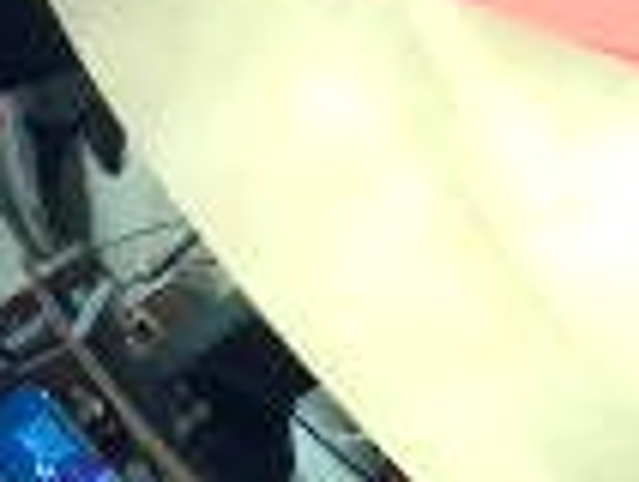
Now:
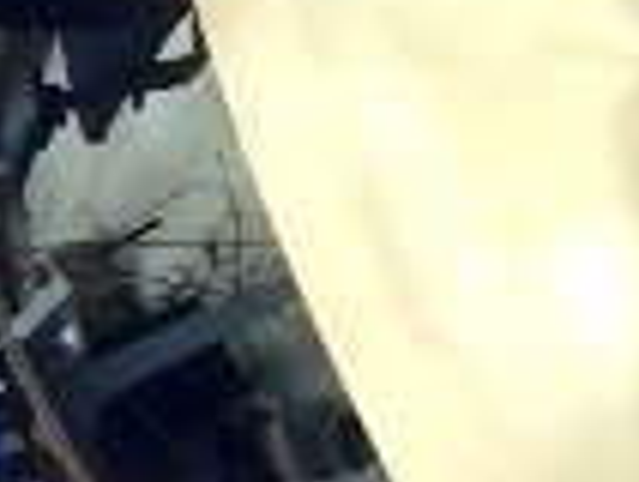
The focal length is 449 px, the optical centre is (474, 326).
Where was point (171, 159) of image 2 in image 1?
hidden
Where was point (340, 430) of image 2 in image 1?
hidden
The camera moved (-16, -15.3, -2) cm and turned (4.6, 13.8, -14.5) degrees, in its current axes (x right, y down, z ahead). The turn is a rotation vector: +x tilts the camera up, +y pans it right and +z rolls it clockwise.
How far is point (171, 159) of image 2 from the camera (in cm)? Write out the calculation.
Match in image 1: hidden, so can't triangulate
Depth: about 142.2 cm
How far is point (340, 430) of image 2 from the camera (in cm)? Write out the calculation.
Match in image 1: hidden, so can't triangulate
Depth: about 152.8 cm
